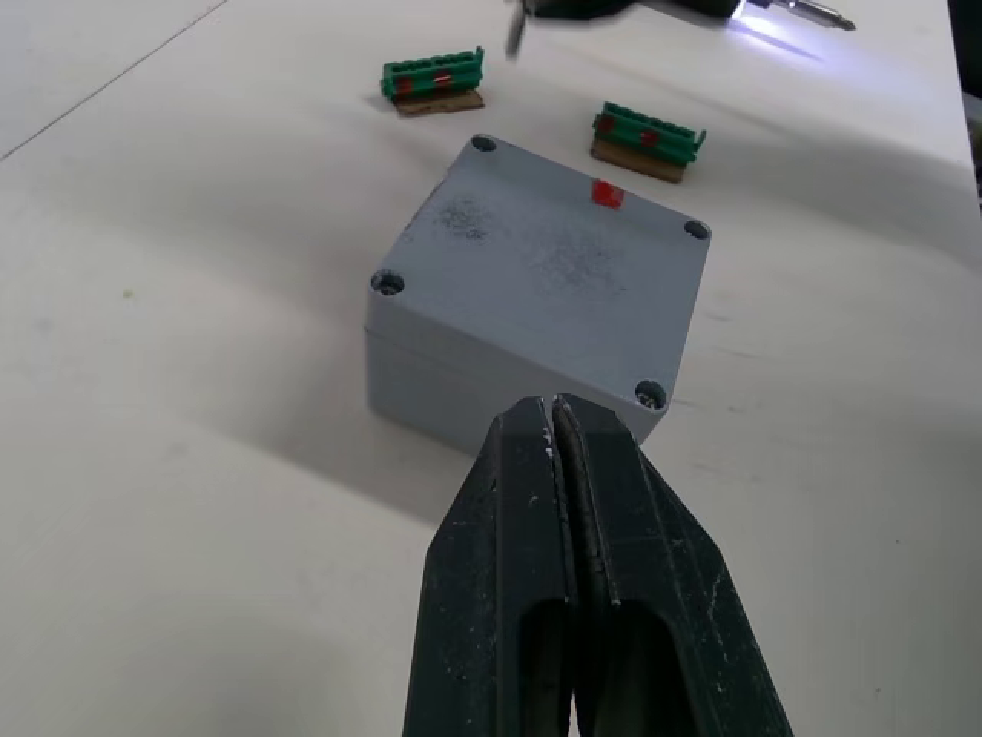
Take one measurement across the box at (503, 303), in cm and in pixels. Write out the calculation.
Physical size ≈ 7.1 cm
Edges: (388, 256), (677, 374)
Size in pixels = √((677 - 388)² + (374 - 256)²) = 312 px
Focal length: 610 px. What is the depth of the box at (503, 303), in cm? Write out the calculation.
Distance = focal length × physical size / size in pixels = 610 × 7.1 / 312 = 13.9 cm
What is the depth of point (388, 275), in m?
0.137
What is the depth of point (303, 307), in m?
0.185
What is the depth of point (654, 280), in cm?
15.2
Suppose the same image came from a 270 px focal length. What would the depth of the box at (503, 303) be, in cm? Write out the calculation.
Distance = focal length × physical size / size in pixels = 270 × 7.1 / 312 = 6.1 cm
